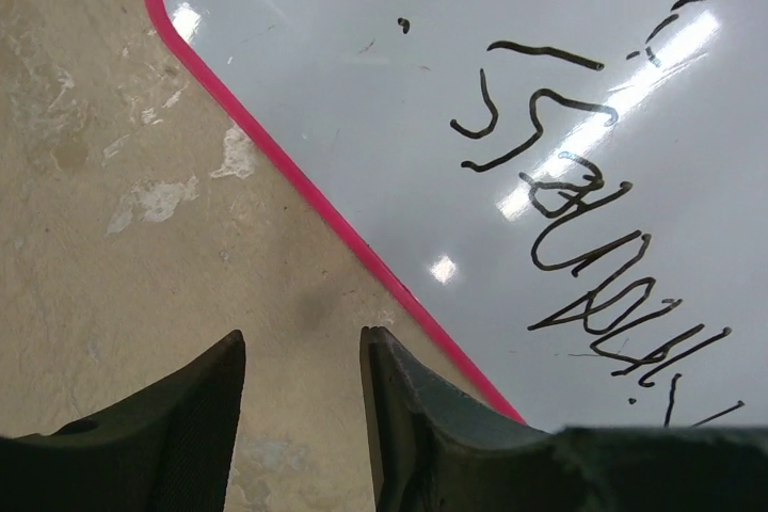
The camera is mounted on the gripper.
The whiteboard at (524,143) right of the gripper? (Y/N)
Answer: Y
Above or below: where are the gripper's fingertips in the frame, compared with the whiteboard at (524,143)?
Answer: below
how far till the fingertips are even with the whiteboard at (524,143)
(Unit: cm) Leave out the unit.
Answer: 5.2
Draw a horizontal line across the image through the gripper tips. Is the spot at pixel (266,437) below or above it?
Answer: below
